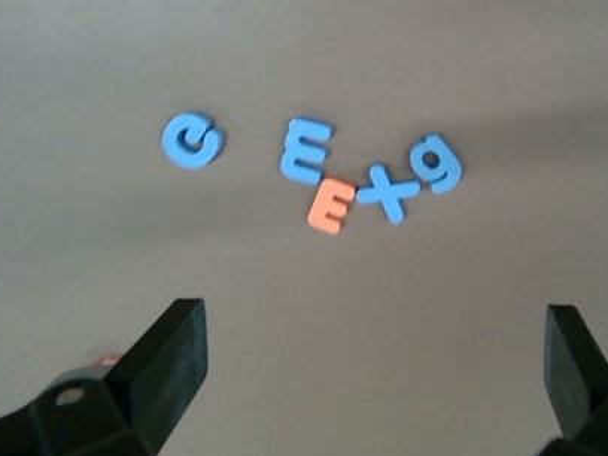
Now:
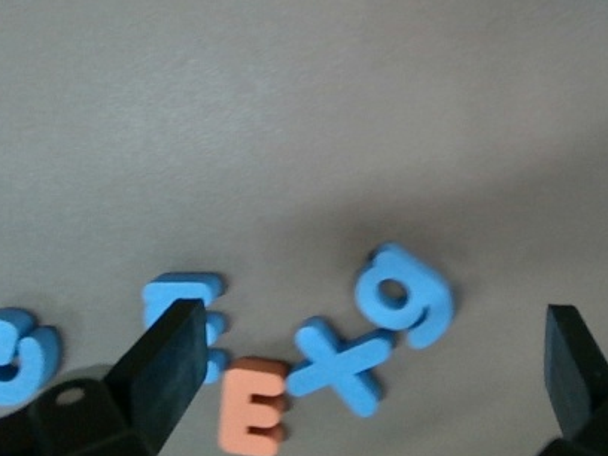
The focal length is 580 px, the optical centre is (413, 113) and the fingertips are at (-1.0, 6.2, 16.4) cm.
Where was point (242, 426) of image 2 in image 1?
[324, 212]
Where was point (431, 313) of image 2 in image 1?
[448, 175]
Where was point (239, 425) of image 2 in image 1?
[322, 210]
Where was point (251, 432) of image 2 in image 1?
[327, 216]
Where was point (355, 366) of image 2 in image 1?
[398, 194]
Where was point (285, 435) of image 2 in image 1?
[346, 223]
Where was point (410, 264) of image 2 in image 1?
[445, 146]
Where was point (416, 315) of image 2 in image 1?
[439, 174]
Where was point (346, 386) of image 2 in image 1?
[389, 204]
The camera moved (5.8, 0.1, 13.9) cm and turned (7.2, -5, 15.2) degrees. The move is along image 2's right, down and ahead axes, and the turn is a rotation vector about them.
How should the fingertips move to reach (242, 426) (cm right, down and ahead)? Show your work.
In image 1: (324, 212)
Lens distortion: small
Corrected for the turn = (324, 212) rotated by (-7.2, 5, -15.2) degrees = (412, 301)
Disparity in x = 412 - 242 = 170 px
Pixels from centre = 412 - 413 = -1 px
Depth = (focal length · move right - pixels from centre · move ahead) / disparity = (580 · 5.8 - (-1) · 13.9) / 170 = (3364 - (-13.9)) / 170 = 3377.9 / 170 = 19.9 cm
Right of the camera = (x - centre x) · depth / focal length = (242 - 413) · 19.9 / 580 = -5.9 cm
Down from the camera = (y - centre y) · depth / focal length = (426 - 113) · 19.9 / 580 = 10.7 cm
Offset = (right, down, depth) - fingertips = (-5.9, 10.7, 19.9) - (-1.0, 6.2, 16.4) = (-4.9, 4.5, 3.5) cm
Would closing now pinch that exact spot? no
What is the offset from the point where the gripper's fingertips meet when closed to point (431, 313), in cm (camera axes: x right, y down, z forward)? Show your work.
In image 1: (448, 175)
Lens distortion: small
Corrected for the turn = (448, 175) rotated by (-7.2, 5, -15.2) degrees = (525, 232)
Disparity in x = 525 - 431 = 94 px
Pixels from centre = 525 - 413 = 112 px
Depth = (focal length · move right - pixels from centre · move ahead) / disparity = (580 · 5.8 - 112 · 13.9) / 94 = (3364 - 1556.8) / 94 = 1807.2 / 94 = 19.2 cm
Right of the camera = (x - centre x) · depth / focal length = (431 - 413) · 19.2 / 580 = 0.6 cm
Down from the camera = (y - centre y) · depth / focal length = (313 - 113) · 19.2 / 580 = 6.6 cm
Offset = (right, down, depth) - fingertips = (0.6, 6.6, 19.2) - (-1.0, 6.2, 16.4) = (1.6, 0.4, 2.8) cm
Would closing now pinch that exact spot? no
